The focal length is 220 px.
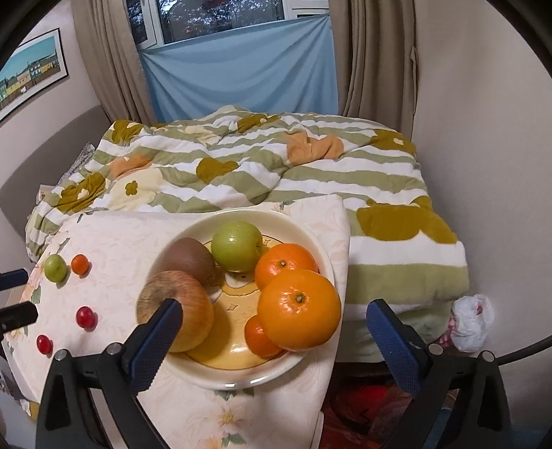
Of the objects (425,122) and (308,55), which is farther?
(308,55)

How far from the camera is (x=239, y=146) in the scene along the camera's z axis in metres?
0.878

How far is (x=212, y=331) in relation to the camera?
0.630 ft

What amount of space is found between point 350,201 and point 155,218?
41.9 cm

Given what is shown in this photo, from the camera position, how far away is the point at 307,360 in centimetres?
16.2

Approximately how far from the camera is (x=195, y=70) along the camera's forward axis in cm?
116.5

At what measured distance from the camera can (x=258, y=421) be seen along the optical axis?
0.130 meters

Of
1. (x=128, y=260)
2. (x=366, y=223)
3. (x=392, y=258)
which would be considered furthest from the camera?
(x=366, y=223)

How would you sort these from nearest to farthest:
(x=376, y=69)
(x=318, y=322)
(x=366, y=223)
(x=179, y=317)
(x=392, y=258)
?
(x=179, y=317)
(x=318, y=322)
(x=392, y=258)
(x=366, y=223)
(x=376, y=69)

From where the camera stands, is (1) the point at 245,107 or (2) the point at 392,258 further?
(1) the point at 245,107

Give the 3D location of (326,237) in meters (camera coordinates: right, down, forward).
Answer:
(0.059, 0.015, 0.252)

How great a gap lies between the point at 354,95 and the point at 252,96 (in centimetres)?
65.6

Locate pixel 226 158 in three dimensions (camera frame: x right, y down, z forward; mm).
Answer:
(-188, -257, 817)

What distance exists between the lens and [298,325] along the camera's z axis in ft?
0.406

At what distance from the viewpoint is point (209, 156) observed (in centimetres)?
77.7

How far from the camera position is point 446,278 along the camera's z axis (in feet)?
0.995

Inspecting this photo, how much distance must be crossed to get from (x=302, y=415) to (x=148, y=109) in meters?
1.759

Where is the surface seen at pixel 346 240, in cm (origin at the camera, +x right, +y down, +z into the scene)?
(8.2, 1.8, 24.8)

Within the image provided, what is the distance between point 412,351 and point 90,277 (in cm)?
40.7

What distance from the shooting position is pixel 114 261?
276 millimetres

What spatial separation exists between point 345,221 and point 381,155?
59.5 centimetres

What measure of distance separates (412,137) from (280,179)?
0.856 meters

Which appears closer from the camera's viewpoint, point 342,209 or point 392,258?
point 342,209
